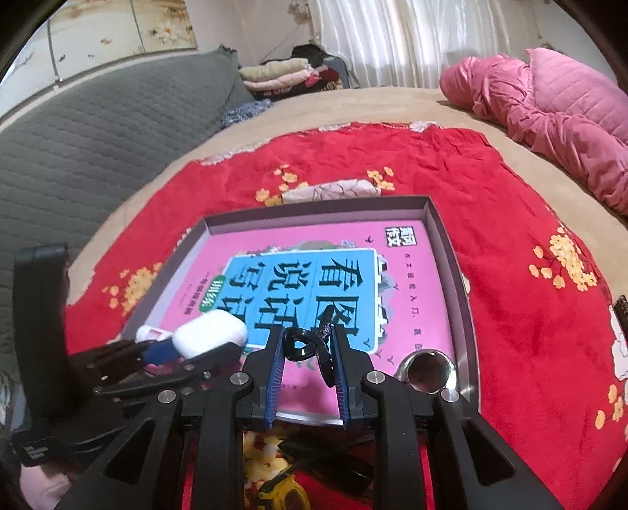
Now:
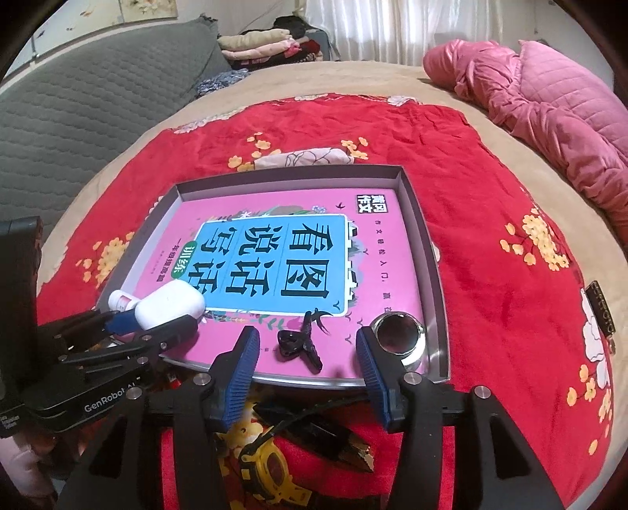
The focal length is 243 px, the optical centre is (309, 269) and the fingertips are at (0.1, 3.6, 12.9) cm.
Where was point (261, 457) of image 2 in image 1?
[278, 495]
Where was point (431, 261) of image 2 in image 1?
[461, 293]
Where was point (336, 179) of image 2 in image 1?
[364, 212]
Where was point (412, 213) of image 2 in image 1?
[441, 244]
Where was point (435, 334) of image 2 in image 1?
[466, 370]
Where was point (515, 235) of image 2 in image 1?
[543, 259]
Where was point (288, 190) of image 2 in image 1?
[316, 225]
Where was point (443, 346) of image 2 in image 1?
[473, 381]
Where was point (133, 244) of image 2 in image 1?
[161, 276]
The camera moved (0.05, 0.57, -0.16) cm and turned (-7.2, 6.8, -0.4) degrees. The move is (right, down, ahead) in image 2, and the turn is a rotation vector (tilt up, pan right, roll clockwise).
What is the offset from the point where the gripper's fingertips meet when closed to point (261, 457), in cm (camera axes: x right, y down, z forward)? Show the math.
Same point in image 1: (278, 495)
Lens distortion: too large to triangulate
Estimated depth ≈ 10.6 cm
Right of the camera ≈ -2.7 cm
Down from the camera ≈ 10.8 cm
From the fingertips = (right, down, depth) − fingertips = (-2.7, 10.8, 10.6) − (0.1, 3.6, 12.9) = (-2.8, 7.2, -2.3) cm
If I closed now, would that point be between the fingertips? no
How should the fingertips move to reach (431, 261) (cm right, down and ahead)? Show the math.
Same point in image 1: (461, 293)
Lens distortion: too large to triangulate
Estimated depth ≈ 16.6 cm
Right of the camera ≈ 9.2 cm
Down from the camera ≈ -0.6 cm
From the fingertips = (right, down, depth) − fingertips = (9.2, -0.6, 16.6) − (0.1, 3.6, 12.9) = (9.1, -4.2, 3.7) cm
If I closed now, would that point be between the fingertips? no
